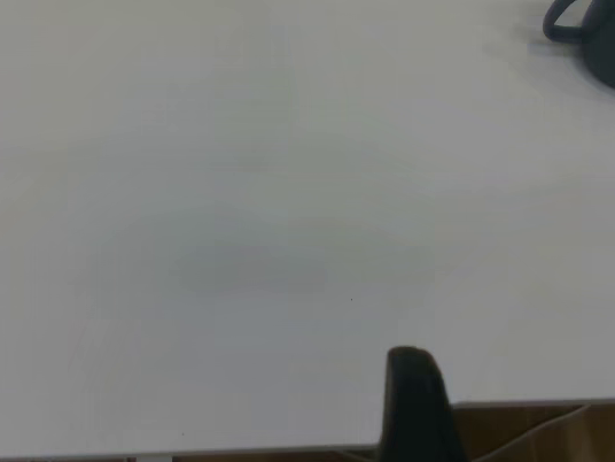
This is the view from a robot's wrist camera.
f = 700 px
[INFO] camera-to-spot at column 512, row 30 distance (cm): 59
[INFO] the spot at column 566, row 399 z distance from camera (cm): 46
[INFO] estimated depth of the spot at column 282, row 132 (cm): 54
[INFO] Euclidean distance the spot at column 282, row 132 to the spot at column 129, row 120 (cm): 12
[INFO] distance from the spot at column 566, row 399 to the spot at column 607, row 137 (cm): 21
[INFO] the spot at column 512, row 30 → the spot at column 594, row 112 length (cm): 10
